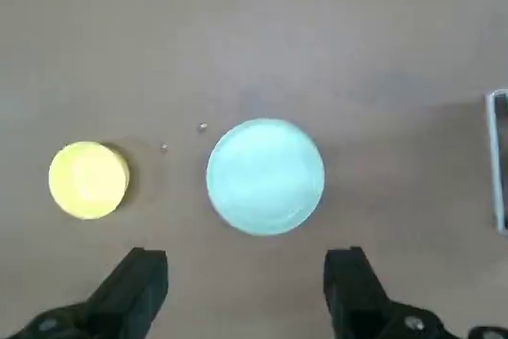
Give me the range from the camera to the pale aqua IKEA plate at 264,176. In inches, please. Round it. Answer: 24 in
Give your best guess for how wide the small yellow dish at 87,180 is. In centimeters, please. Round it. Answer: 12 cm
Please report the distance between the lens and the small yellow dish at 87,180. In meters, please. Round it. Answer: 0.60 m
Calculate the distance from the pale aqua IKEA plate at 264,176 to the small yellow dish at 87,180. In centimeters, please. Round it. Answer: 29 cm
